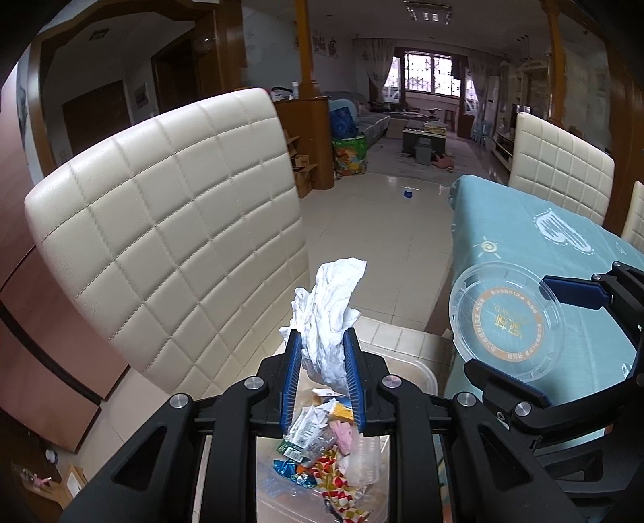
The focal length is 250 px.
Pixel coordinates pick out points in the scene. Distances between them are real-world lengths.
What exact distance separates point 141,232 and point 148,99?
3535 mm

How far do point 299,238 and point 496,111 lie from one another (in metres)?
5.411

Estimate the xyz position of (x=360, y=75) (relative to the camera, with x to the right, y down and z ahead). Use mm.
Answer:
(827, -4372, 4140)

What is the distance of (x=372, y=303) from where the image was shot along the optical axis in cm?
119.5

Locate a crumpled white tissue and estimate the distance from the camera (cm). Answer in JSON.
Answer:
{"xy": [330, 305], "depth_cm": 12.7}

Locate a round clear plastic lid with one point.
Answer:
(507, 322)

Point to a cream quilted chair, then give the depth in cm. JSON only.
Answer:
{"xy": [160, 225], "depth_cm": 23.5}

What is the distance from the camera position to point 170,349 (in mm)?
263

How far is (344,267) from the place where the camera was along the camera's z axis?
14.1cm

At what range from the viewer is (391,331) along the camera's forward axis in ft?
1.814

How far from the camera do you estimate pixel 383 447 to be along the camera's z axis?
1.136 feet

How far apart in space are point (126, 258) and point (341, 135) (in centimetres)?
249.2

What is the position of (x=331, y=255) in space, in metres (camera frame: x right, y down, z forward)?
(0.048, -0.107, 1.481)

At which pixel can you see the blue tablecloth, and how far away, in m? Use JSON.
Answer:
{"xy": [523, 225], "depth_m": 0.311}

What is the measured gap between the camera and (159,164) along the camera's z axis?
0.712 ft

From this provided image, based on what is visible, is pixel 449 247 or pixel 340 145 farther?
pixel 340 145

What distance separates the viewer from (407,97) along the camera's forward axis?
13.842 ft

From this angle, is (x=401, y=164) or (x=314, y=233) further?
(x=401, y=164)

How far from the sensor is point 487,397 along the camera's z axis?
82 millimetres

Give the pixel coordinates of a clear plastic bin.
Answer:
(418, 374)

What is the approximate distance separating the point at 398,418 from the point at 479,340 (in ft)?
0.299

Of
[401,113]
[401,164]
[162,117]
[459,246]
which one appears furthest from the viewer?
[401,113]
